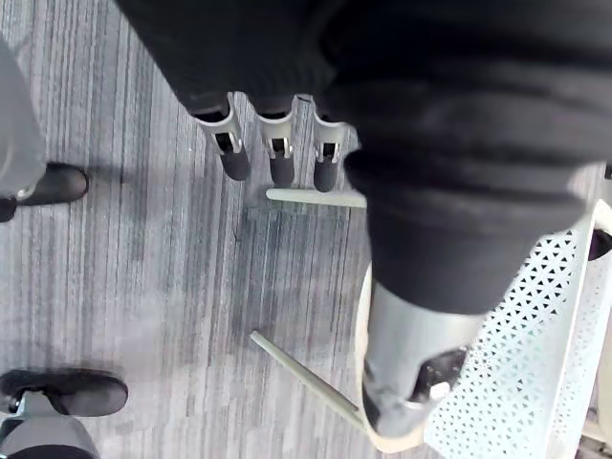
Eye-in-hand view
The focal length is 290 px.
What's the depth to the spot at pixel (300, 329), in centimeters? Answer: 76.9 cm
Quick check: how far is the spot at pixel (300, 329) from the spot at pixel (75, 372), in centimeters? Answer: 46.8 cm
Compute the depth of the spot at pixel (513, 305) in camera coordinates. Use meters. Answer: 0.342 m
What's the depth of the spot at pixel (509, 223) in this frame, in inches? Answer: 1.9 in
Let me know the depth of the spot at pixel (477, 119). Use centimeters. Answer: 4.3 cm
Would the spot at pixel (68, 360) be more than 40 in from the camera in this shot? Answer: No
